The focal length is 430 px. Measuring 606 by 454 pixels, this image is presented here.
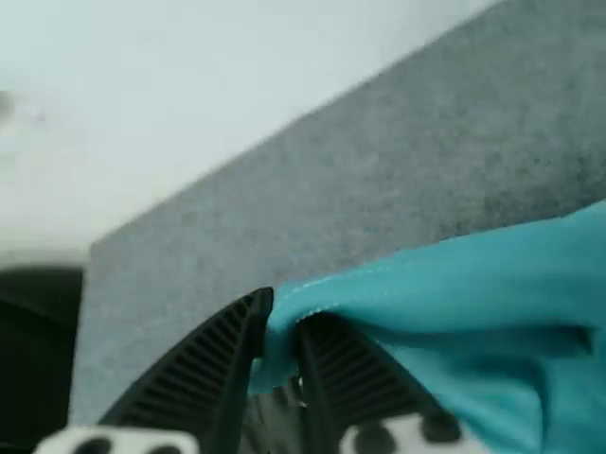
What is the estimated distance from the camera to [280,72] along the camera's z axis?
18.69 inches

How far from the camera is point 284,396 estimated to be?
33.0 cm

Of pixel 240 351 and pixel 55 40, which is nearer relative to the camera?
pixel 240 351

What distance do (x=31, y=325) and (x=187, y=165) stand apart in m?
0.30

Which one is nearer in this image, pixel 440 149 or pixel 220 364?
pixel 220 364

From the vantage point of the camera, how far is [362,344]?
10.4 cm

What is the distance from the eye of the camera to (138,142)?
522 millimetres

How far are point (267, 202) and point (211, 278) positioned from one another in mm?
107

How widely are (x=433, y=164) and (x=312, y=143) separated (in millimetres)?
150

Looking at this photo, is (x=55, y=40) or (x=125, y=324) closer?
(x=55, y=40)

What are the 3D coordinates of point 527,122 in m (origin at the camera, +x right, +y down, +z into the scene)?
(0.193, -0.090, 0.366)

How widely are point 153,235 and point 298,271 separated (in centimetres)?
25.1

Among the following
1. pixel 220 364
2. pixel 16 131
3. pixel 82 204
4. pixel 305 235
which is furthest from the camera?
pixel 82 204

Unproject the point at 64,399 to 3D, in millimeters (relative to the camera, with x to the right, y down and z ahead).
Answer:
(-310, 224, 560)

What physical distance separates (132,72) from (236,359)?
0.43 m

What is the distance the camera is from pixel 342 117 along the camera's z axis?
487 millimetres

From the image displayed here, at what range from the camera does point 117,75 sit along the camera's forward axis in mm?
452

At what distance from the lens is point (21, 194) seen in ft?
1.84

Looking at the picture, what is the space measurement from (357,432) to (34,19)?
46.9 cm

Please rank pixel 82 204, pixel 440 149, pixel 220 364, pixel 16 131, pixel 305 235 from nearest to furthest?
pixel 220 364
pixel 440 149
pixel 305 235
pixel 16 131
pixel 82 204

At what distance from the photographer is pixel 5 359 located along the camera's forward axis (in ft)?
1.75

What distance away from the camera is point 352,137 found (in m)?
0.47

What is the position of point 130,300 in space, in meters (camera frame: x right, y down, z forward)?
(-0.219, 0.092, 0.546)
